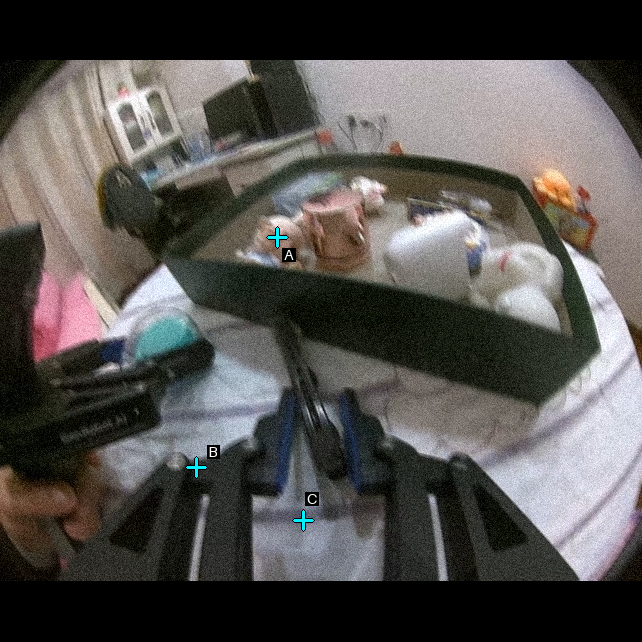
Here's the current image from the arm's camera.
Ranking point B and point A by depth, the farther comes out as point A.
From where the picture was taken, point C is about 3.5 inches away.
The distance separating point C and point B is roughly 2.3 inches.
